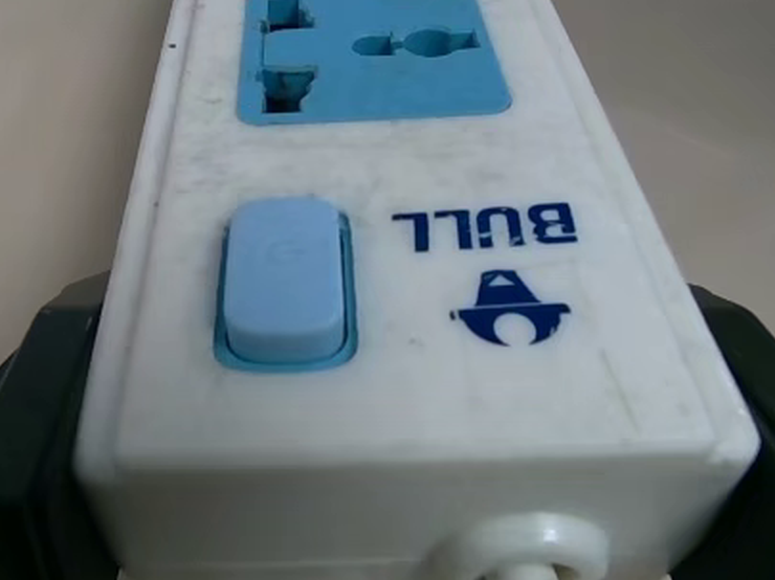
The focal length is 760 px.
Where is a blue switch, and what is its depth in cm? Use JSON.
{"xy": [287, 299], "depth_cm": 6.7}
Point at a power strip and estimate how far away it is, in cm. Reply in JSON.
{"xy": [406, 362], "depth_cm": 6.5}
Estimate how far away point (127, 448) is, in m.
0.06
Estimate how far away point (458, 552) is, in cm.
6.7
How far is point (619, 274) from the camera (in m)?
0.07
